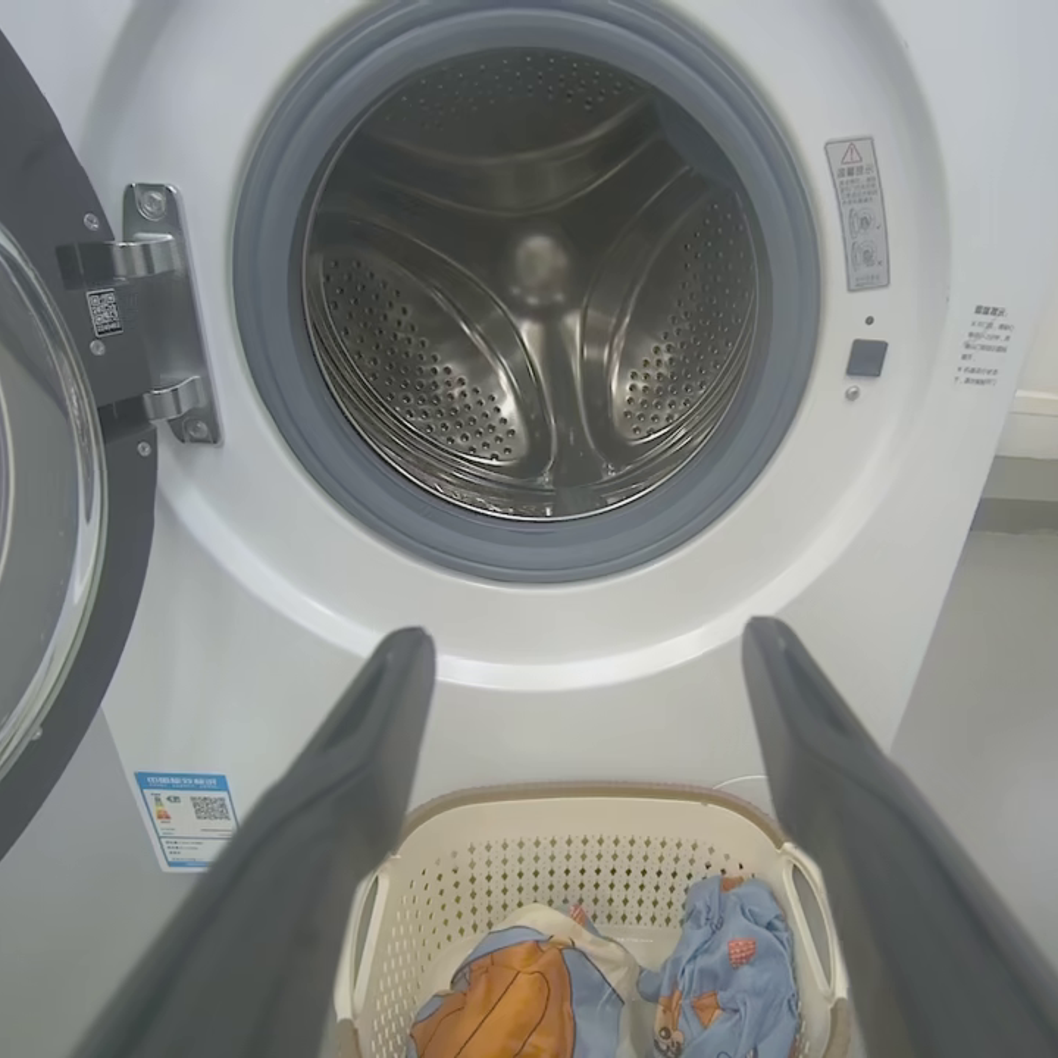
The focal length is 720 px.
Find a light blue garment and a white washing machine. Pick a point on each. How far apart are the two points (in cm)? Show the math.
Light blue garment: pixel (729, 916), depth ≈ 49.3 cm
White washing machine: pixel (259, 328), depth ≈ 41.0 cm
Offset across the image ≈ 47.0 cm
Depth offset = 49.3 - 41.0 = 8.3 cm
Total distance = sqrt(offset across the image^2 + depth offset^2) = sqrt(47.0^2 + 8.3^2) = 47.7 cm
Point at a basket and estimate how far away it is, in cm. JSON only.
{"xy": [598, 847], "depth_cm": 57.5}
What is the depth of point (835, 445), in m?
0.475
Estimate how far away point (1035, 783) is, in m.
0.806
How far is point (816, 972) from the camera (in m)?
0.451
